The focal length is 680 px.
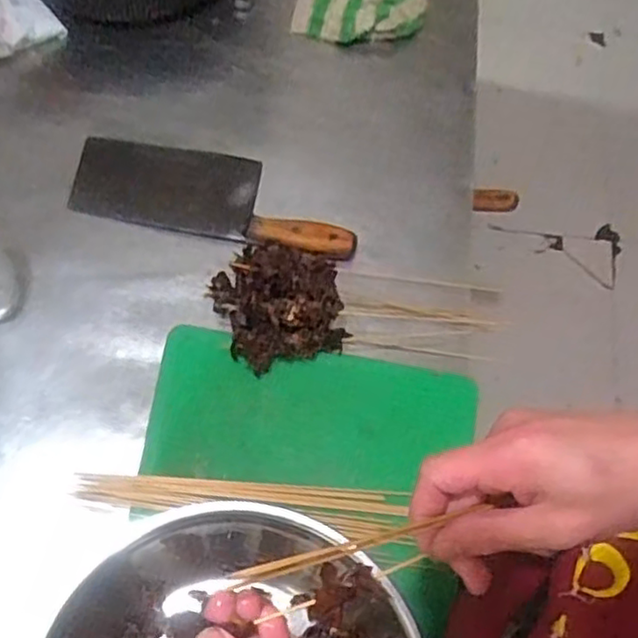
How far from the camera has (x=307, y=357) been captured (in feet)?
2.265

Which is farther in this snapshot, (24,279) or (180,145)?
(180,145)

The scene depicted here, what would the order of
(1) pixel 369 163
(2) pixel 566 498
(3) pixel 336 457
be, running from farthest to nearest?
(1) pixel 369 163
(3) pixel 336 457
(2) pixel 566 498

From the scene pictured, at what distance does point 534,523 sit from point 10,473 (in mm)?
508

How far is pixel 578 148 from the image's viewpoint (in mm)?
1943

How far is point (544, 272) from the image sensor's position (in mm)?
1767

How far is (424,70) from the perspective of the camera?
0.877 m

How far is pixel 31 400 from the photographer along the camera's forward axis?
670 mm

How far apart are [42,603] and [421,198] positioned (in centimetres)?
59.8

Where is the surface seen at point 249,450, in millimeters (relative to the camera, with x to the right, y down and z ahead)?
(-69, 132, 650)

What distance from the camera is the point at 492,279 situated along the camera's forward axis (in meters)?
1.756

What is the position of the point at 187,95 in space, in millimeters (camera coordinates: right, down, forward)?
(-152, -242, 837)

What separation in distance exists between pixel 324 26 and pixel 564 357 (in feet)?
3.683

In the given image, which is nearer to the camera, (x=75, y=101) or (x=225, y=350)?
(x=225, y=350)

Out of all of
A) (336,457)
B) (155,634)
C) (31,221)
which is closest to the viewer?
(155,634)

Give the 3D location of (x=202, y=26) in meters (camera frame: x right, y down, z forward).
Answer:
(-0.140, -0.328, 0.885)

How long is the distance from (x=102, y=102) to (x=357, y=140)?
290 mm

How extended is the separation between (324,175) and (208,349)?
0.253m

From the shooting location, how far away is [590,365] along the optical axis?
171.8 cm

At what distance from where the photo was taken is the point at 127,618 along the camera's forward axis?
1.845ft

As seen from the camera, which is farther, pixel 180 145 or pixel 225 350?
pixel 180 145

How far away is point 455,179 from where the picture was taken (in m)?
0.842

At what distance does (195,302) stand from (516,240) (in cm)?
122.4
